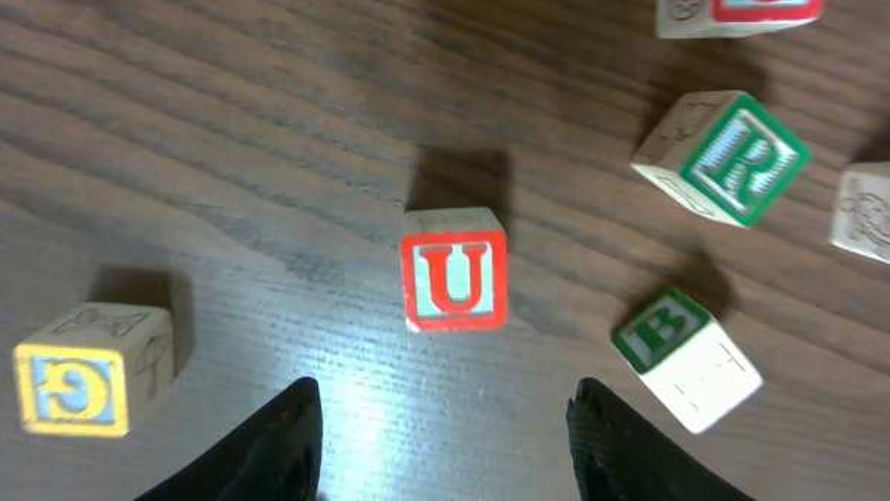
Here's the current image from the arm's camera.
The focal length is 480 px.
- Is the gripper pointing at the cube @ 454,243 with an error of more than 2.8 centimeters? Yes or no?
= No
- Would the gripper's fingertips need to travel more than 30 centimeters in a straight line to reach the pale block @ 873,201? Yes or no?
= No
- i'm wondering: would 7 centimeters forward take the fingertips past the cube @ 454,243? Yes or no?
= Yes
